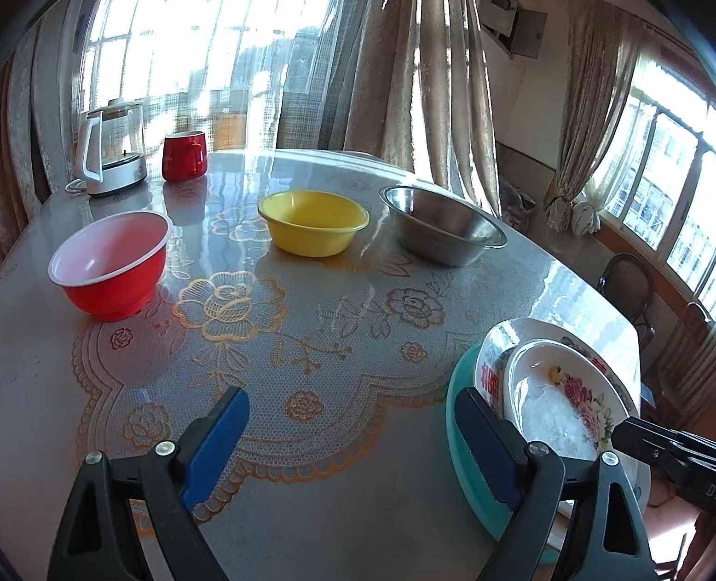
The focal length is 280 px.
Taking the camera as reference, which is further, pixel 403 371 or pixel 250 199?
pixel 250 199

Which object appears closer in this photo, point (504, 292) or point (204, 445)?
point (204, 445)

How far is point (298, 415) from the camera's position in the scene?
0.148 m

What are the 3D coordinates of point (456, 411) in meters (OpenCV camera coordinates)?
(0.042, 0.050, 0.106)

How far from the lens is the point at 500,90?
1.627 meters

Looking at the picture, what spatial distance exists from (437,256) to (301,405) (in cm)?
23.0

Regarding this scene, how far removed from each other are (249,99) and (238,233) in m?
0.818

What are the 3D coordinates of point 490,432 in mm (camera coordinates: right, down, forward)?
(45, 47, 78)

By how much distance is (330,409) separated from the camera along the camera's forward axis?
15.6cm

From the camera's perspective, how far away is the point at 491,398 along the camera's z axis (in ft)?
0.459

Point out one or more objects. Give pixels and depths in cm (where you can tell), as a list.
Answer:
- steel bowl (441,231)
- bench (354,516): 10.7 cm

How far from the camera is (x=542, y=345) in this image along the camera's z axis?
187mm

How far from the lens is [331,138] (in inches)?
41.16

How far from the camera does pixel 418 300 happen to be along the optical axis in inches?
10.44

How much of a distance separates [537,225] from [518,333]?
7.326 ft

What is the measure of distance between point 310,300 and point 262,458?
135 mm

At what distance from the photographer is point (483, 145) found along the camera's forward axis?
123.4 centimetres

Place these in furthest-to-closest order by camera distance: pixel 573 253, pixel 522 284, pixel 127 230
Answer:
pixel 573 253 > pixel 522 284 > pixel 127 230
